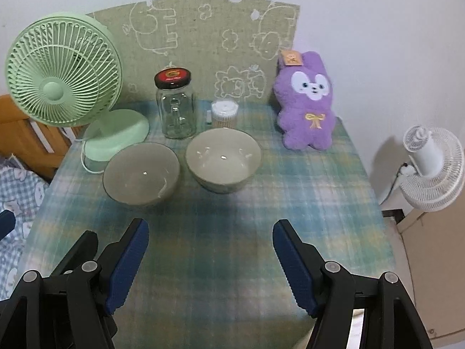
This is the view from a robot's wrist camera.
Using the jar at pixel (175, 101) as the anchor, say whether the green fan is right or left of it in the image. left
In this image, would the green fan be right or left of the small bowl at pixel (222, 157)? left
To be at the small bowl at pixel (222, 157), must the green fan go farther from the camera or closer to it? farther
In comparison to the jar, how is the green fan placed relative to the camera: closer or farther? closer
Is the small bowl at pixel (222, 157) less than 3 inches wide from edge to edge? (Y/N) N
